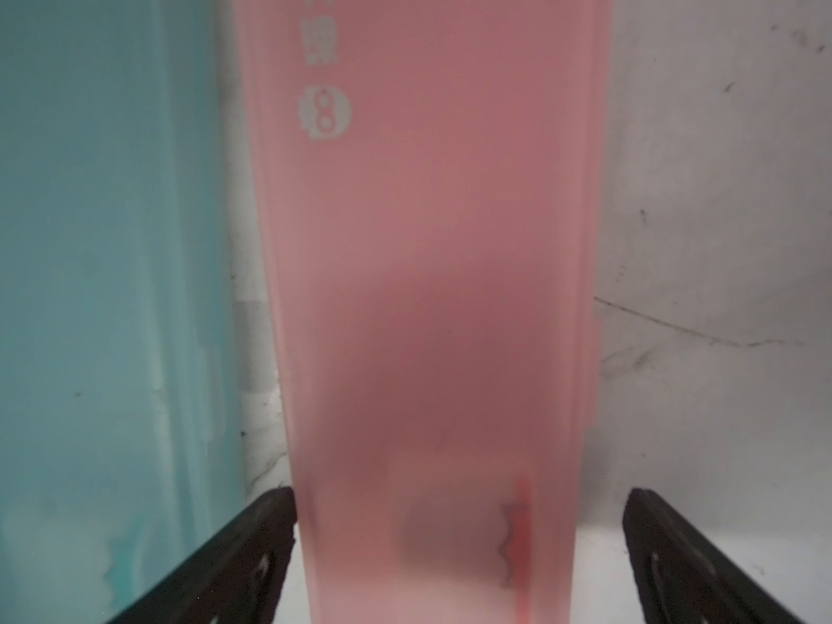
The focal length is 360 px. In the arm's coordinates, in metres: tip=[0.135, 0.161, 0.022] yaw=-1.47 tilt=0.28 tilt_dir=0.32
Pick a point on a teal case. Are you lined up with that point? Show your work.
Teal case: pixel (105, 483)
Going straight down, the gripper lands at: (469, 476)
Offset right in the image ≈ -0.118 m
Offset up in the image ≈ -0.006 m
Image right, in the arm's axes = (cos(yaw), sin(yaw)) = (cos(-1.47), sin(-1.47)) = (0.101, -0.995)
Image up, in the arm's axes = (-sin(yaw), cos(yaw)) = (0.995, 0.101)
Move = offset right × image right + offset up × image up = -0.118 × (0.101, -0.995) + (-0.006) × (0.995, 0.101) = (-0.018, 0.117) m
New position = tip + move = (0.135, 0.161) + (-0.018, 0.117) = (0.117, 0.278) m
Distance to move = √((-0.018)² + 0.117²) = 0.118 m
Lined up (within 0.02 m)? 0.118 ≥ 0.02, so no
